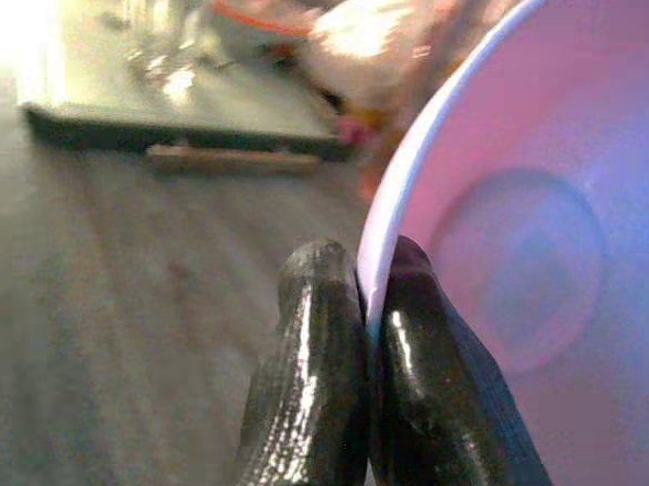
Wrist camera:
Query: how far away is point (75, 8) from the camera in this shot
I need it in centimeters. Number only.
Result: 43.1
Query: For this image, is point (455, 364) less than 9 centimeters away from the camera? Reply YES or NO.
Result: YES.
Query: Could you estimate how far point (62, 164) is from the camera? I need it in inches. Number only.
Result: 11.0
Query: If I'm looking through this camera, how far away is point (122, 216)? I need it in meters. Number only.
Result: 0.261
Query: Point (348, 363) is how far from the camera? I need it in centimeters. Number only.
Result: 6.0
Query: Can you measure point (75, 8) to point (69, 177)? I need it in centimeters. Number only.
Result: 26.5
